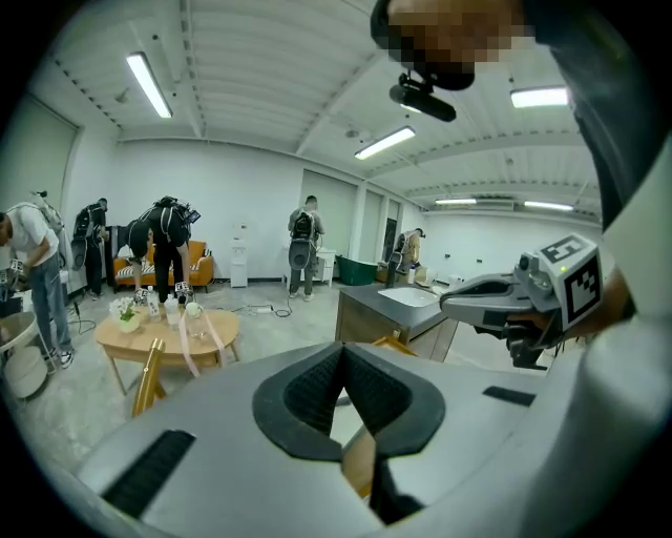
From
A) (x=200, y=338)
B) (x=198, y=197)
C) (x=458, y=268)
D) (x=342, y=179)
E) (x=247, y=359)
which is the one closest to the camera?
(x=200, y=338)

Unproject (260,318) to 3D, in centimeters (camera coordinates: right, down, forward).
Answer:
(-93.9, 62.2, 171.9)

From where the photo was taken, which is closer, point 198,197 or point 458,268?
point 198,197

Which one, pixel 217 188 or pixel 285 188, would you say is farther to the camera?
pixel 285 188

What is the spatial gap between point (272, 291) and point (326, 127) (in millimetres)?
2883

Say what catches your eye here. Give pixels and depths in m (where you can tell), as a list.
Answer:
- orange sofa (204, 269): 2.081 m
- round wooden side table (169, 330)

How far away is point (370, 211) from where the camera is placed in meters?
4.256

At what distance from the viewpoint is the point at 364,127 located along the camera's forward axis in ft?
6.461

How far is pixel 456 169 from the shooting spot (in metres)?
2.522

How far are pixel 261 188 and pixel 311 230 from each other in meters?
1.541

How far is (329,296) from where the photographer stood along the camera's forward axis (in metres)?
2.753

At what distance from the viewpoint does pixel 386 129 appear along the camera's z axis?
1.936 metres

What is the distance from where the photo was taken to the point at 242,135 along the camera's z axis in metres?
2.103

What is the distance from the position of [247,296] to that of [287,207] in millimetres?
1864

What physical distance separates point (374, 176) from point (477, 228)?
10.631 ft

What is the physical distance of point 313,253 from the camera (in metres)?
2.342

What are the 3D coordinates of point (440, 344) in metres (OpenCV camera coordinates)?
(0.618, 0.479, 0.827)

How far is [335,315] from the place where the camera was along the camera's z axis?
6.934 ft
